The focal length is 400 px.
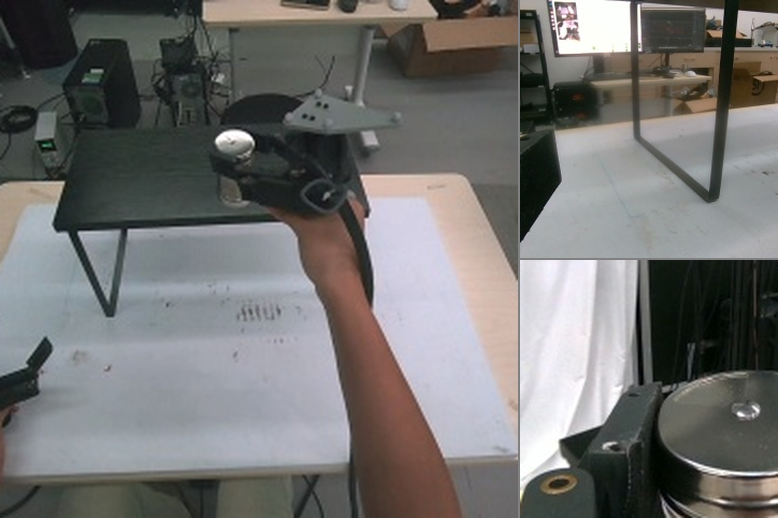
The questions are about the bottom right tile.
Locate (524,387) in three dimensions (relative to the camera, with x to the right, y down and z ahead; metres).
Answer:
(-0.518, -0.004, 1.794)

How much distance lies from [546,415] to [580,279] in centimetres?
60.6

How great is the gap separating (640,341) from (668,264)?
403 millimetres

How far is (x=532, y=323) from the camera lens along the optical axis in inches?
68.76

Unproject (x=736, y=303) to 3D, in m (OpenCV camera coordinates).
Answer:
(0.304, -0.296, 1.358)

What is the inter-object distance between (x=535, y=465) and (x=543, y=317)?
0.62m

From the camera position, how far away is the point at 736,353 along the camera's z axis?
1429 millimetres

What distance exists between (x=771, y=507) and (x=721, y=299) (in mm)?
2147

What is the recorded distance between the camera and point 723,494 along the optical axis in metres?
0.06

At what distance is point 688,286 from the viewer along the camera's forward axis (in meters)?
2.04

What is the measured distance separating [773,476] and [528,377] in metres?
1.81

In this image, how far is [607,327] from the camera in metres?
1.85

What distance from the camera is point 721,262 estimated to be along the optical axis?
80.38 inches

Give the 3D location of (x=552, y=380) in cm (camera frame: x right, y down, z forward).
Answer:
(-40.9, -3.6, 181.5)

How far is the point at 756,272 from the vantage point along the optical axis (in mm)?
1290

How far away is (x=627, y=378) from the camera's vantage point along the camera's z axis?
2.08 metres

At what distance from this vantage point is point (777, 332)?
1.88m
